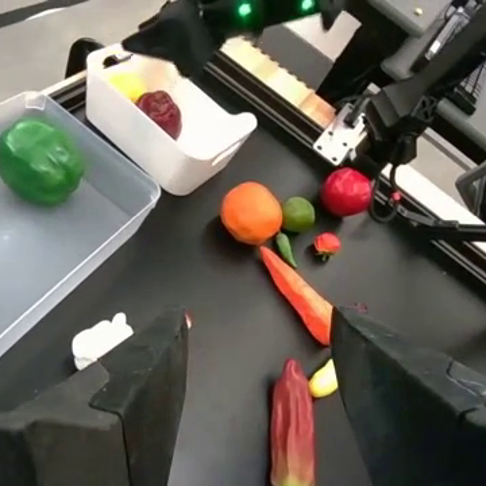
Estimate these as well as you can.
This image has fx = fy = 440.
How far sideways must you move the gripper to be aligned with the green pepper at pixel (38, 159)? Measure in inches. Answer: Left by 7.5in
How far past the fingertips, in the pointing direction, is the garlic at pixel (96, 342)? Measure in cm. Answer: 23.2cm
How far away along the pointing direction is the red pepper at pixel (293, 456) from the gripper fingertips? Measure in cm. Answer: 21.4cm
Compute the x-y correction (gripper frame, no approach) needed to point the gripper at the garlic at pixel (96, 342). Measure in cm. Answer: Left by 11.9cm, then down by 15.2cm
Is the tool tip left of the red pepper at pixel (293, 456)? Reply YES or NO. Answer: YES
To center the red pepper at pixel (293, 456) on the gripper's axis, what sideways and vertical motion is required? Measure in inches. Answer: Right by 2.2in, then down by 10.3in
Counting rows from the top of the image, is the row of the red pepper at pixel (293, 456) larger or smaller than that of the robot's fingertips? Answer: Larger
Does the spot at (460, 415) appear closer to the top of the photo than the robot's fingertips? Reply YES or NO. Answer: NO
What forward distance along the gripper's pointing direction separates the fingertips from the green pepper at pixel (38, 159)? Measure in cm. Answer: 33.4cm
